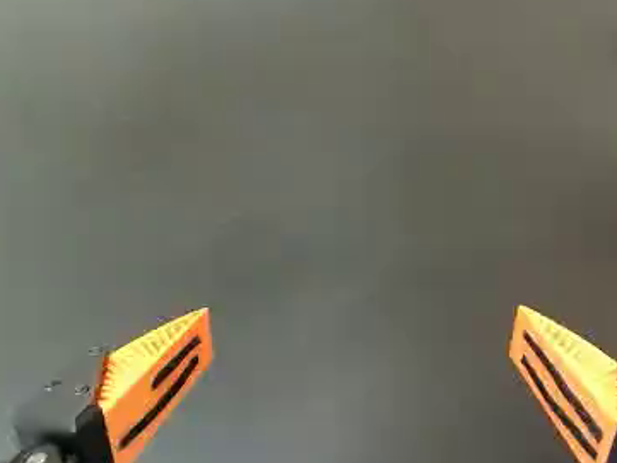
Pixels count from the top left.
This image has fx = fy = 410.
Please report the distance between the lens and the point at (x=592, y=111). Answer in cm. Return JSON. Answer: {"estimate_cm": 34.0}
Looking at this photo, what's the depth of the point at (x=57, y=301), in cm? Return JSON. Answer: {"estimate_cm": 30.9}
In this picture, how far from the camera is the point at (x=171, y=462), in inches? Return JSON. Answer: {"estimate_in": 16.2}
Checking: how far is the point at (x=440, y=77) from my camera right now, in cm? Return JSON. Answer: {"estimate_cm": 29.3}
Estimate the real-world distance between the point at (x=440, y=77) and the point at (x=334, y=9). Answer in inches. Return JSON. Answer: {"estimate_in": 3.7}
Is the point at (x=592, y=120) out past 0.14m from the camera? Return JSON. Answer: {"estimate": true}
